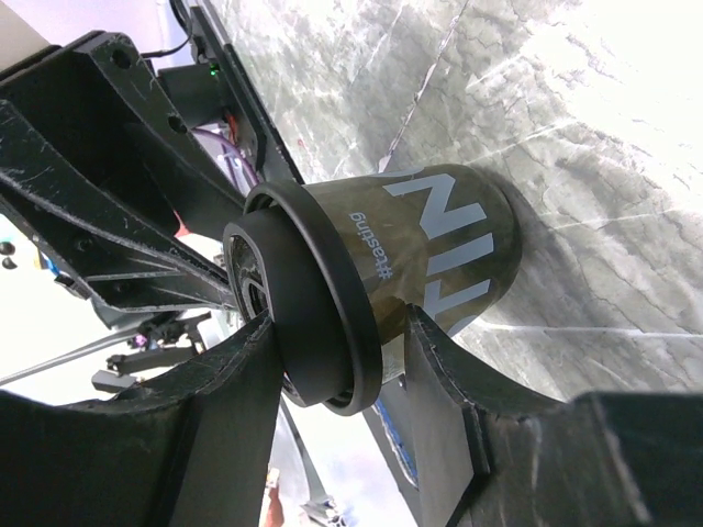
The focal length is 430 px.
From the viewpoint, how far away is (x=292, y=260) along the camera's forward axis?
0.13m

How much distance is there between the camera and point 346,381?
13.7cm

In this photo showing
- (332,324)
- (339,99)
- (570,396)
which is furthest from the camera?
(339,99)

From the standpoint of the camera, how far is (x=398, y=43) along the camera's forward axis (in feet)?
0.68

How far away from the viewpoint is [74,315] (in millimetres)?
2464

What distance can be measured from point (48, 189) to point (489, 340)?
0.20 meters

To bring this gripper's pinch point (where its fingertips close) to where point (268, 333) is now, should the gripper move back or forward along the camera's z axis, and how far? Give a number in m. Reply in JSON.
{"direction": "back", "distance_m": 0.031}

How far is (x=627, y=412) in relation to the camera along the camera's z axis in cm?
3.3

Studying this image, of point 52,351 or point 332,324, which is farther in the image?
point 52,351

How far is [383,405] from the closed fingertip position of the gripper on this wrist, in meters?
0.26

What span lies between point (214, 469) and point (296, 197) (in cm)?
7.9

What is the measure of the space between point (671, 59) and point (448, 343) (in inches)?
3.80

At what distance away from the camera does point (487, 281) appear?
16.3 cm

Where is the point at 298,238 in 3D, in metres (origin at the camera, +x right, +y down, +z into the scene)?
(-0.019, -0.007, 0.131)

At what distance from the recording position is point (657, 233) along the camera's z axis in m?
0.13

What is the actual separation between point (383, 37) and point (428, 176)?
97 millimetres

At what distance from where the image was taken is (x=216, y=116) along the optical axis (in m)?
0.47

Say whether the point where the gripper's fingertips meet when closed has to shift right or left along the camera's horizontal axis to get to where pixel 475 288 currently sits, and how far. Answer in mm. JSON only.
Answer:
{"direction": "right", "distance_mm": 48}

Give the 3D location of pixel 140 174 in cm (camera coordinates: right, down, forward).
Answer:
(-10.8, -4.3, 21.1)

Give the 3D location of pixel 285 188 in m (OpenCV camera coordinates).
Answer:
(-0.023, -0.023, 0.136)

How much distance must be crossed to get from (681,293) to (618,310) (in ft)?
0.07

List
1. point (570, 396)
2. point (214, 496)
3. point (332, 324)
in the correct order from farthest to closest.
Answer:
point (570, 396) → point (332, 324) → point (214, 496)

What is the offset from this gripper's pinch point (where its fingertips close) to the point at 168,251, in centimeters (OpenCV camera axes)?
(-7.3, -2.2, 2.8)

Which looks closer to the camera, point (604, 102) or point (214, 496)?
point (214, 496)

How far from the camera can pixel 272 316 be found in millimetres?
128

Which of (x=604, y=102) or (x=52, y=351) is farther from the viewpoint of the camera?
(x=52, y=351)
